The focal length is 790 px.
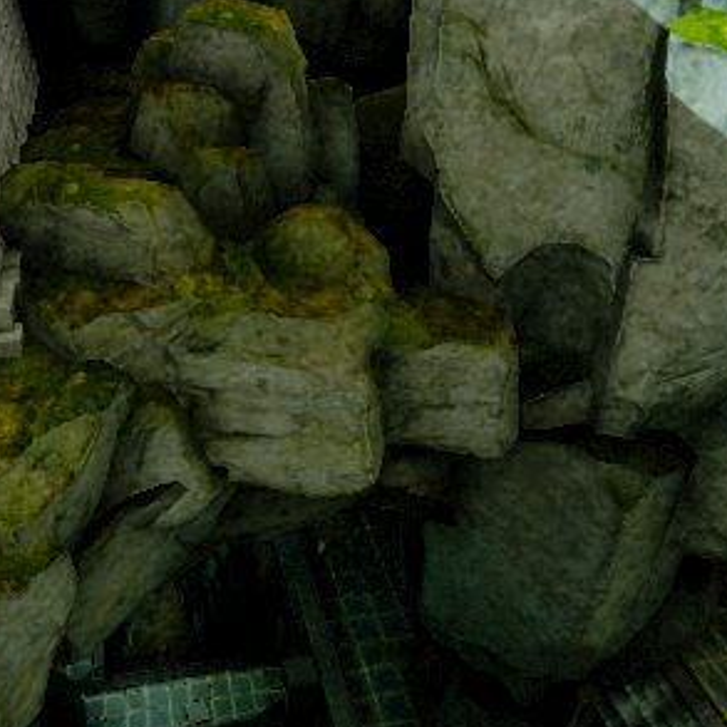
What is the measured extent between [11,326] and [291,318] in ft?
13.0

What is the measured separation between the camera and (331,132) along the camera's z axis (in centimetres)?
1478

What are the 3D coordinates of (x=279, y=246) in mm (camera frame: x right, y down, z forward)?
(-1469, -1988, 13070)

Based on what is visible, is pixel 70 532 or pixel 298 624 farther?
pixel 298 624

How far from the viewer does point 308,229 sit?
13.1 m

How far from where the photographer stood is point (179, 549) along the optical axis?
489 inches

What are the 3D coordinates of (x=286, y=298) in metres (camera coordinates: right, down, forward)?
(-1.23, -1.03, 12.03)

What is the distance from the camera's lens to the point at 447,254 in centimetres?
1339

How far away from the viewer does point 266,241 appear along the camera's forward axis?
43.1 feet

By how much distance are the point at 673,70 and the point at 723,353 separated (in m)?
4.19

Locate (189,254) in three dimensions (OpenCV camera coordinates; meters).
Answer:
(-2.70, -1.70, 11.80)

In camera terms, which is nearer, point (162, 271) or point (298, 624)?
point (162, 271)

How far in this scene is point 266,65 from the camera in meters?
13.6

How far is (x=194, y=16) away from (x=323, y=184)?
3848 millimetres

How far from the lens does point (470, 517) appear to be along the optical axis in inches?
598

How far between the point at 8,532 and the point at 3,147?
761 centimetres

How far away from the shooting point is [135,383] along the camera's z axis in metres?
10.9

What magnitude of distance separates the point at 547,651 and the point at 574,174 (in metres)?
9.54

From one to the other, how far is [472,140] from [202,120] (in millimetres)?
4681

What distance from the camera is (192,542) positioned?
12.7 metres

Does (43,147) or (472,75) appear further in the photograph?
(43,147)

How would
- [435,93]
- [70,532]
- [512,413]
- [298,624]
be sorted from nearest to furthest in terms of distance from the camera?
[70,532]
[435,93]
[512,413]
[298,624]

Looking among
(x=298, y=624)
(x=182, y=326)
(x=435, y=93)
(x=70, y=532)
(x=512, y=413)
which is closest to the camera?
(x=70, y=532)
